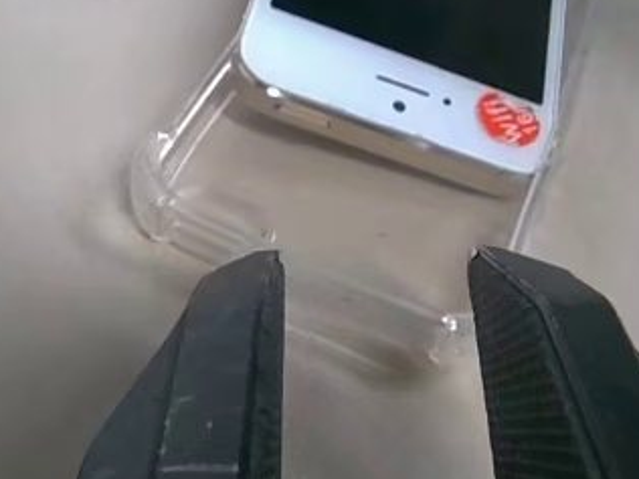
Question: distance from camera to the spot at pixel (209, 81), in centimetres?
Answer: 13.3 centimetres.

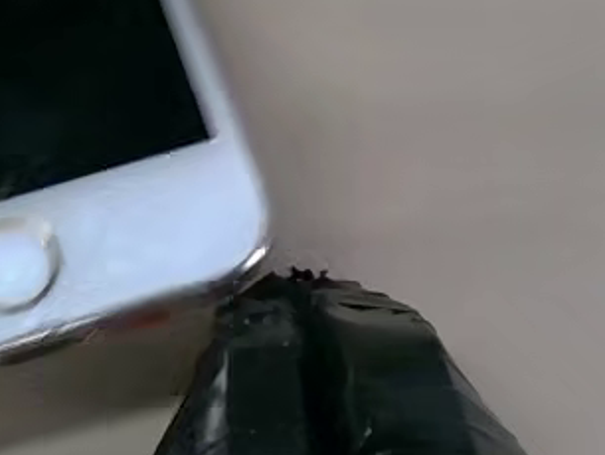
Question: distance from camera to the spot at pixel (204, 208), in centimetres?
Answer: 8.7 centimetres.

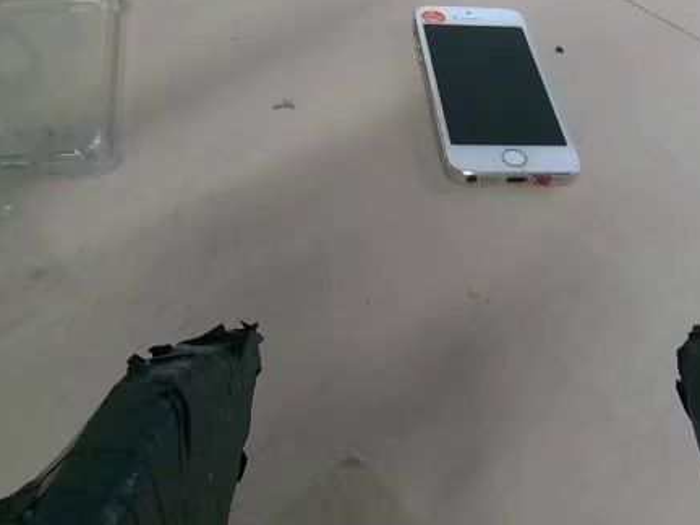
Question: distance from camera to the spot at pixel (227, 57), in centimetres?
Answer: 29.2 centimetres.

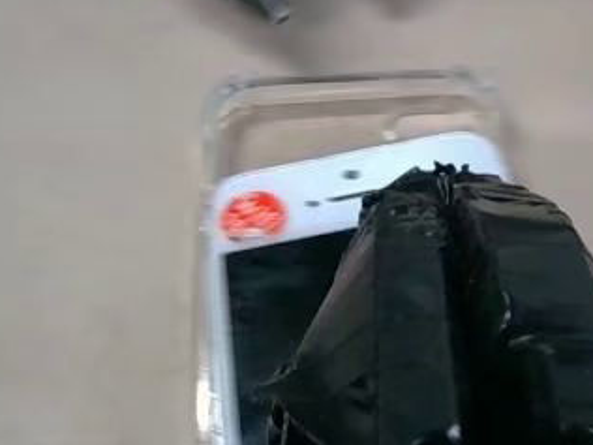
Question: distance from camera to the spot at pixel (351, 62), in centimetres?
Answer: 15.5 centimetres.

